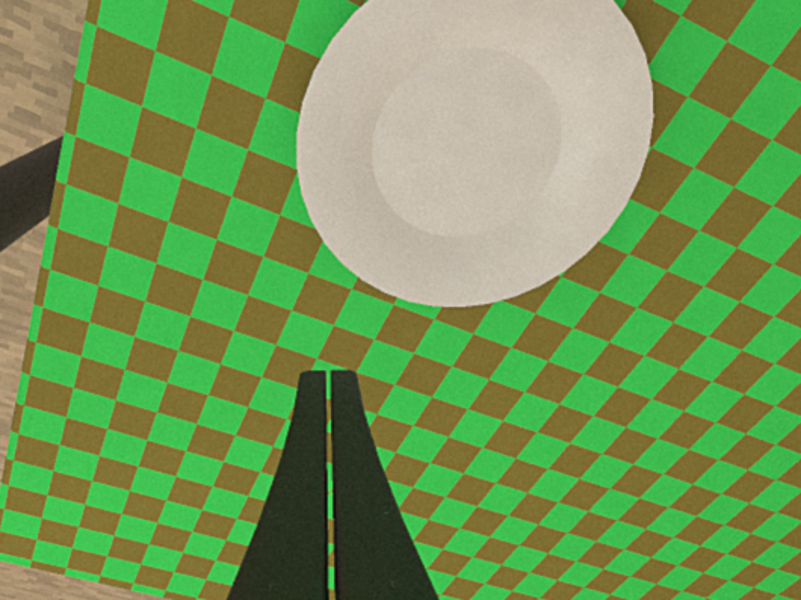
<question>Would the hand remain short of the plate @ <475, 129> following a 10 inches forward move along its axis? True or false?</question>
<answer>false</answer>
<question>Would the hand remain short of the spot at <268, 410> following a 3 inches forward move along its axis? True or false?</question>
<answer>true</answer>
<question>Would the hand remain short of the spot at <576, 485> following a 3 inches forward move along its axis? True or false?</question>
<answer>true</answer>
<question>From the wrist cam's point of view, where is the plate @ <475, 129> relative to the gripper's aim, horizontally and vertically?</question>
<answer>right by 2.7 inches, then up by 0.8 inches</answer>
<question>Work out how much the end effector should move sideways and vertically to point at the spot at <576, 485>.</question>
<answer>right by 6.7 inches, then down by 8.8 inches</answer>
<question>what correction lines the end effector up with the spot at <268, 410>? horizontal and vertical</question>
<answer>left by 1.5 inches, then down by 6.0 inches</answer>
